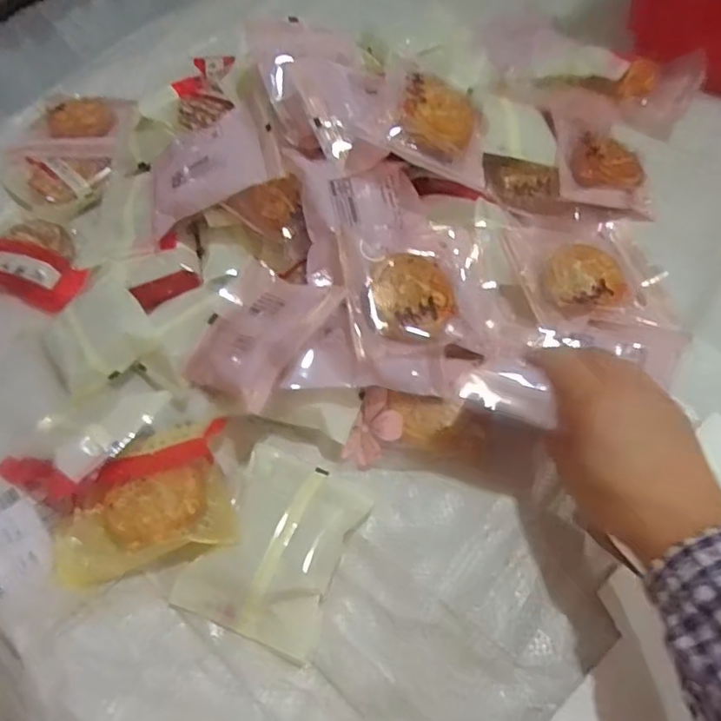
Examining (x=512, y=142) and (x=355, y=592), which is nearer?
(x=355, y=592)

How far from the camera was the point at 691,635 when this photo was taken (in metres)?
0.280

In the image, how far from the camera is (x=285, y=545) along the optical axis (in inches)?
15.37

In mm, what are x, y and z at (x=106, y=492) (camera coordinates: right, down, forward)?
(-175, 91, 418)

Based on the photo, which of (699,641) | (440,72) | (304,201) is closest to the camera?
(699,641)

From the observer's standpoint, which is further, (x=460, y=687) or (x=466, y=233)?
(x=466, y=233)

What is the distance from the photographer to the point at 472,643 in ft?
1.234

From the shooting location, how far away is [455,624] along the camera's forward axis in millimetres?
383

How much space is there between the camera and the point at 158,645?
0.382 metres

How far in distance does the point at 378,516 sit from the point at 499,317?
7.11 inches

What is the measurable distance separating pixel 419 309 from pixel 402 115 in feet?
0.521

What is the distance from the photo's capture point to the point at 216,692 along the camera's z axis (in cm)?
36.7

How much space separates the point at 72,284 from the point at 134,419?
0.195 m

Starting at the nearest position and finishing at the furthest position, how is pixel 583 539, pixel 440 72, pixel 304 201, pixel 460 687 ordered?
pixel 460 687 → pixel 583 539 → pixel 304 201 → pixel 440 72

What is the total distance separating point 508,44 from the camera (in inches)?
26.28

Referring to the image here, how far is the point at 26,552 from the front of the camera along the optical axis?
411 millimetres

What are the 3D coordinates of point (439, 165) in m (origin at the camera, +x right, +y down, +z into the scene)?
(0.063, -0.155, 0.484)

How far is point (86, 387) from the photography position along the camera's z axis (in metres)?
0.474

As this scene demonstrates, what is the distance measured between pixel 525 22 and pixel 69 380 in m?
0.627

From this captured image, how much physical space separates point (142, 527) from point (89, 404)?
0.437ft

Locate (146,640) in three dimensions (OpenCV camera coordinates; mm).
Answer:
(-135, 177, 384)

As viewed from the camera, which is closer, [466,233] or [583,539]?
[583,539]

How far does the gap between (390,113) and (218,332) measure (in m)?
0.216
